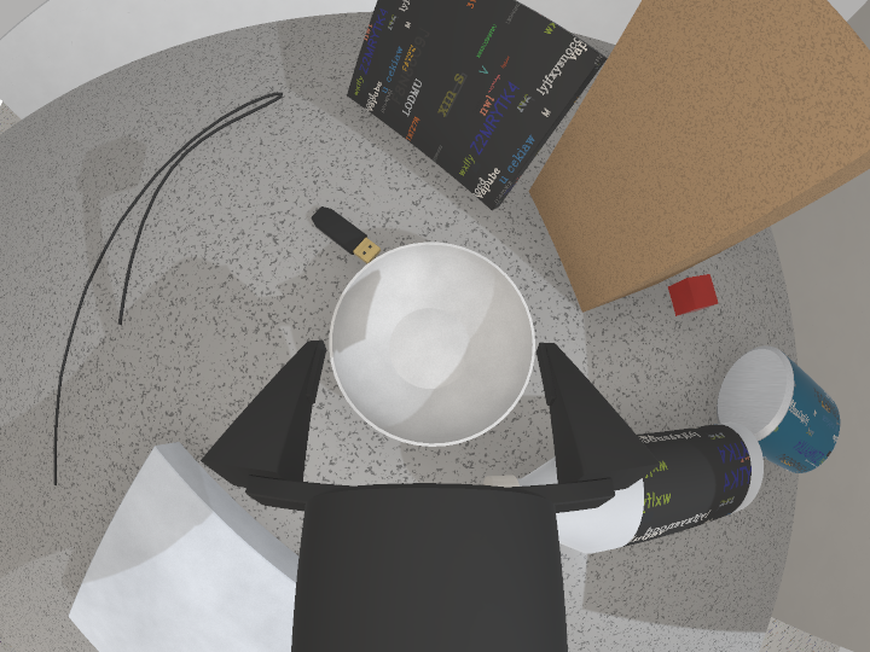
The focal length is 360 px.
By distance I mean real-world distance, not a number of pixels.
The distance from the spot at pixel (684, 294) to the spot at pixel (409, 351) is 0.20 meters.
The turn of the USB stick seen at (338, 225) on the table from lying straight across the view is 38°.
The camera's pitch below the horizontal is 78°.
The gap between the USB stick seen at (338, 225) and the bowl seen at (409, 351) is 0.02 meters.
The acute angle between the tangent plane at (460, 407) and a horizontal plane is 36°.
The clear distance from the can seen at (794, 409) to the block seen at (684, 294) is 0.05 meters.
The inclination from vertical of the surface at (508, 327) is 44°.
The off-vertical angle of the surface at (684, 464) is 58°.
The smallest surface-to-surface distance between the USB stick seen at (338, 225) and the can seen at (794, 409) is 0.27 meters.
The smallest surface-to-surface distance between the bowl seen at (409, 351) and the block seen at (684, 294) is 0.13 meters.
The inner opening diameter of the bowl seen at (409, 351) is 0.10 meters.
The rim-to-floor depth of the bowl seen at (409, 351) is 0.03 meters.
